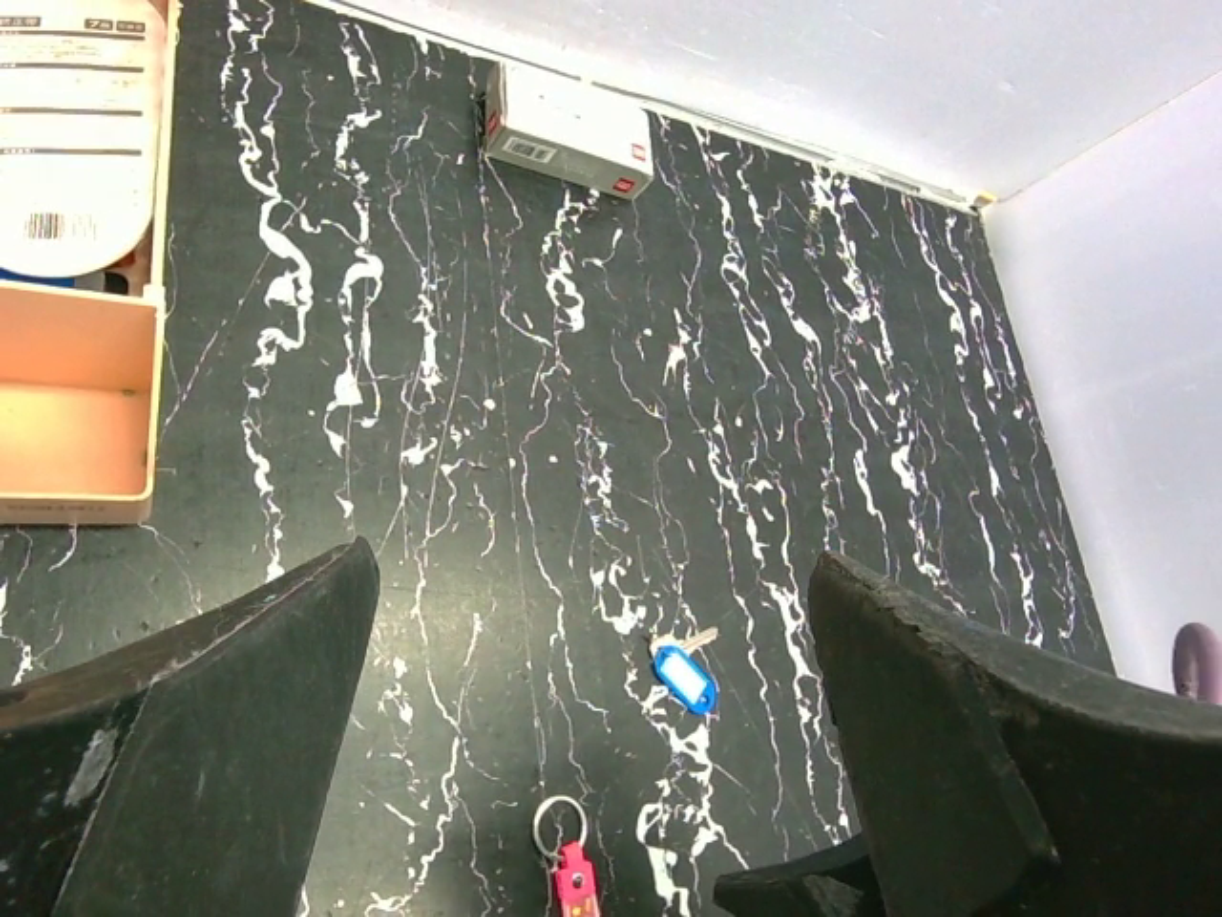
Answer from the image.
Would cropping away the right half of the photo leave the part of the pale orange plastic file rack at [77, 411] in it?
yes

Hit the pale orange plastic file rack at [77, 411] sideways toward the nearest side edge of the frame. Which way is that, left or right?
left

